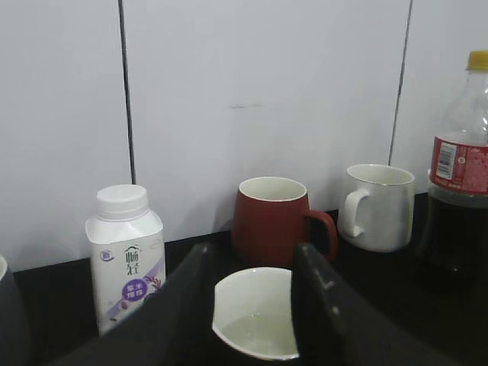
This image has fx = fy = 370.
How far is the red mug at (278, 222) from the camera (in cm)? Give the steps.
Real span ≈ 11.1 cm
Opposite edges: (233, 222), (333, 222)
Apparent span = 333 - 233 = 100 px
Distance from the camera = focal length × real span / apparent span = 370 × 11.1 / 100 = 41.1 cm
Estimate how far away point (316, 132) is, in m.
0.531
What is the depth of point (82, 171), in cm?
40.5
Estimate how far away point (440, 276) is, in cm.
38.5
